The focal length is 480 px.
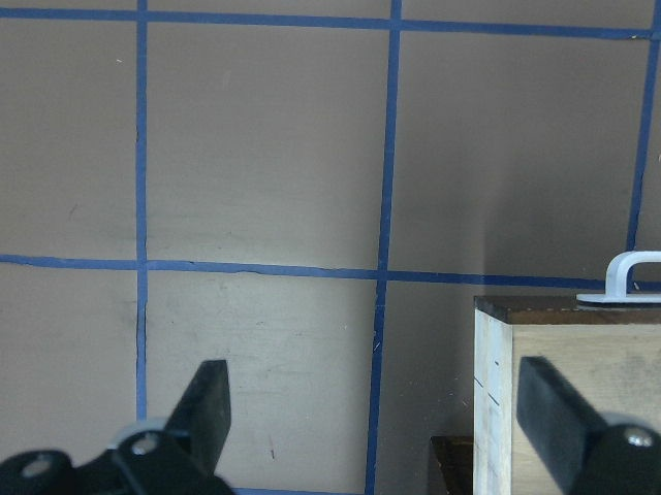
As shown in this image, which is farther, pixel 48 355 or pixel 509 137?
pixel 48 355

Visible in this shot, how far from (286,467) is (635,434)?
45.8cm

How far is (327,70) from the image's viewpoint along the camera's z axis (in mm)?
454

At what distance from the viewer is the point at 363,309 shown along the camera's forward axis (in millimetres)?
477

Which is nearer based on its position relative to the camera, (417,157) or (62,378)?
(417,157)

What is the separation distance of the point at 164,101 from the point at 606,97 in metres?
0.418

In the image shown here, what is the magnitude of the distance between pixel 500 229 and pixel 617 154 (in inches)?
5.11

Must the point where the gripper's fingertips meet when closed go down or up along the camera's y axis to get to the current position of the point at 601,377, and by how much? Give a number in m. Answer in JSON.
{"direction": "down", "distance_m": 0.060}

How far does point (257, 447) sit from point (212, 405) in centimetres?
40.6

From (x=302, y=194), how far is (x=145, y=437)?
377 mm

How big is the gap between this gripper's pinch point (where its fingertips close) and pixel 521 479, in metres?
0.271

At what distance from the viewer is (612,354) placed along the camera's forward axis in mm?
360

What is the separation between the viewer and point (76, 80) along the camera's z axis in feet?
1.508

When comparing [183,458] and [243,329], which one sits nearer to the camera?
[183,458]

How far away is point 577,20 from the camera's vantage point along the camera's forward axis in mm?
445

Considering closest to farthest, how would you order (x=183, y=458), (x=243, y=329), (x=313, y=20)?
(x=183, y=458) → (x=313, y=20) → (x=243, y=329)

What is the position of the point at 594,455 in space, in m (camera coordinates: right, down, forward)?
(0.049, 0.040, 0.092)

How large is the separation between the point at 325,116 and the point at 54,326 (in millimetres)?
344

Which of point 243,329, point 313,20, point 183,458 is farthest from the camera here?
point 243,329

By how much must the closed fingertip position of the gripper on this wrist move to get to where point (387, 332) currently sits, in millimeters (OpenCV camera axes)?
(37, 47, 320)

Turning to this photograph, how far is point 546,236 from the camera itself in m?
0.467

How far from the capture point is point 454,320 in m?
0.477

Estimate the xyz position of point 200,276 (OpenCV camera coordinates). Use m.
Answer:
(-0.136, 0.030, 0.477)

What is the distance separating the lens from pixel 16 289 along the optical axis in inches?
18.99

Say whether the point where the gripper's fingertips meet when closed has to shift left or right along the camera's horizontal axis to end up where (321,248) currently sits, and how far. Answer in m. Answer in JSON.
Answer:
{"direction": "left", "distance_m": 0.028}

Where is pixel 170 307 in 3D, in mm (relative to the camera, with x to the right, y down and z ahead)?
(-167, 61, 481)

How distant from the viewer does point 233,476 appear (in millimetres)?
498
